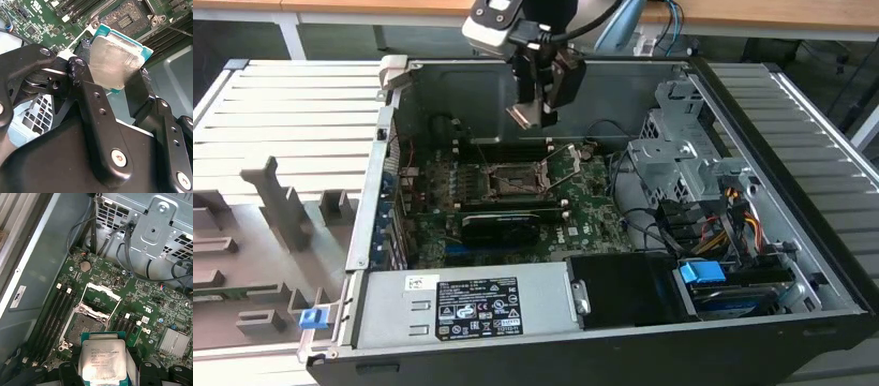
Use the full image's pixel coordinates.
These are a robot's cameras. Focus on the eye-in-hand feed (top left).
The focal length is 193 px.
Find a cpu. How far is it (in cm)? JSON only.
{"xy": [115, 62], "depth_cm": 14.5}
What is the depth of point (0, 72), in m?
0.075
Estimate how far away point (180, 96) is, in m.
0.246
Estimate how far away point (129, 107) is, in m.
0.138
